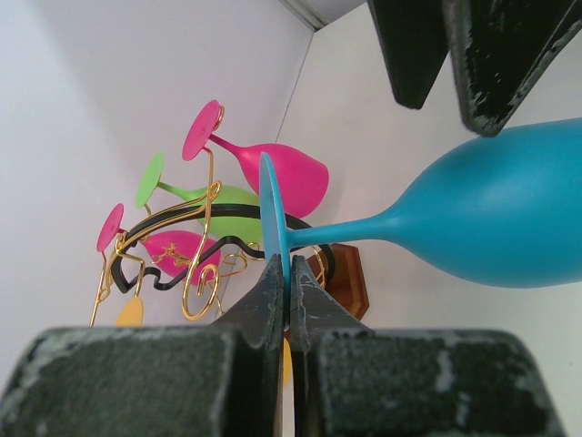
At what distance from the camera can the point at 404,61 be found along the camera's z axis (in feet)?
0.540

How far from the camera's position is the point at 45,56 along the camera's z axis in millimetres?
582

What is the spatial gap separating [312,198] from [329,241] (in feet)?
0.971

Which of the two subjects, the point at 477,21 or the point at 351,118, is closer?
the point at 477,21

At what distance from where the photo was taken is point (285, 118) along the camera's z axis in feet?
2.724

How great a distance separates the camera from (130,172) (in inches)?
26.32

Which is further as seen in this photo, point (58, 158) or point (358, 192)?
point (58, 158)

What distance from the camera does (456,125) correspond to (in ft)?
1.492

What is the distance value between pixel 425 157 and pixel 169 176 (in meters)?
0.488

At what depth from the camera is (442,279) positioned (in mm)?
395

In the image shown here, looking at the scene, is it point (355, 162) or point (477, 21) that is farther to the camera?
point (355, 162)

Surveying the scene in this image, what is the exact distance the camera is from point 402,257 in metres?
0.447

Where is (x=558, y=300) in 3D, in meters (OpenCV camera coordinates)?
(0.232, 0.071, 0.306)

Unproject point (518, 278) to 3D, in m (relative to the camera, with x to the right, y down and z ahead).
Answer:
(0.094, 0.025, 0.146)

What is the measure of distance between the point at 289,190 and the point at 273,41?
1.866 feet

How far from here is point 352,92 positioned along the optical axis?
662 millimetres

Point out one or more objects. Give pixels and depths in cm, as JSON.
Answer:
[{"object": "thin blue disc", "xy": [273, 205], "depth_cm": 14.5}]

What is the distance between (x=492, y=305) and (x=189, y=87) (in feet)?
2.184
